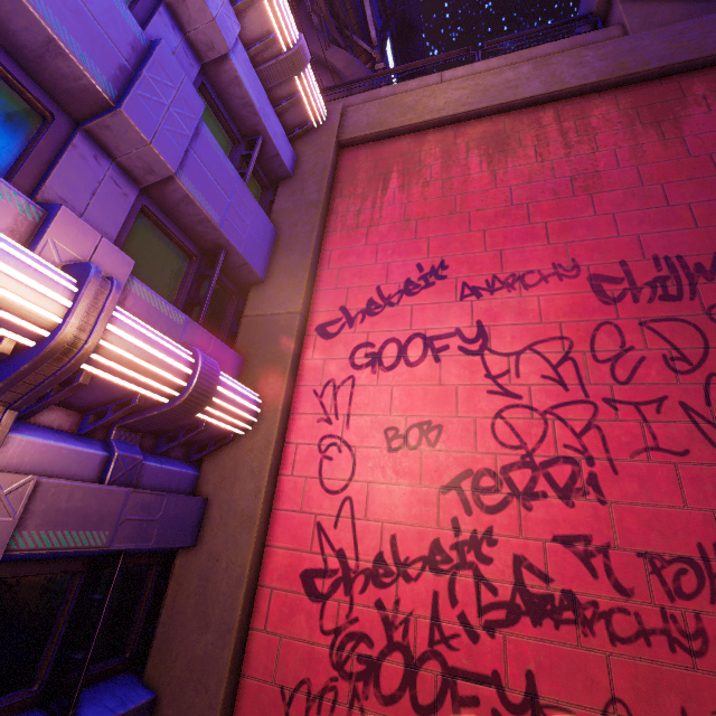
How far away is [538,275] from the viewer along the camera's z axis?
5805 mm

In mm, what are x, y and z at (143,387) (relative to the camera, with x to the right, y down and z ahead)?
(-2424, 335, 4051)

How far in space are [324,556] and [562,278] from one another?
550 centimetres

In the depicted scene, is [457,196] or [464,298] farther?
[457,196]

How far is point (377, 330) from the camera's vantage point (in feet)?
20.5

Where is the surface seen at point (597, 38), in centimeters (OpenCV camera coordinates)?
(555, -739, 828)

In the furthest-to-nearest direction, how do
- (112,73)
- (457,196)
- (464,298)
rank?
1. (457,196)
2. (464,298)
3. (112,73)

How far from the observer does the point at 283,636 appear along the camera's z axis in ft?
15.4

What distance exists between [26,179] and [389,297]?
497 centimetres

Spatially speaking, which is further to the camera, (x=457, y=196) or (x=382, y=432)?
(x=457, y=196)

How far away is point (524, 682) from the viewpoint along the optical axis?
12.6 feet

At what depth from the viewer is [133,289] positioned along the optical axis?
14.4 ft

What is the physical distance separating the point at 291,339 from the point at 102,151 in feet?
11.7

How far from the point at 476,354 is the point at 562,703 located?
13.4 ft

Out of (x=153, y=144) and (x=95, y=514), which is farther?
(x=153, y=144)

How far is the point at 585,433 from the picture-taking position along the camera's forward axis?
466 cm

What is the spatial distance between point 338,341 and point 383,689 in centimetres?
476

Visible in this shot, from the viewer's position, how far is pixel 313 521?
17.1 ft

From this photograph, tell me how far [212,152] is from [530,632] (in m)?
7.89

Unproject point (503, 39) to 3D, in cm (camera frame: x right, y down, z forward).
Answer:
(396, -864, 972)

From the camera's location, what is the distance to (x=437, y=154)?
770 cm

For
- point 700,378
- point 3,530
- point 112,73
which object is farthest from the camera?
point 700,378

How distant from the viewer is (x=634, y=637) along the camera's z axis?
3740mm
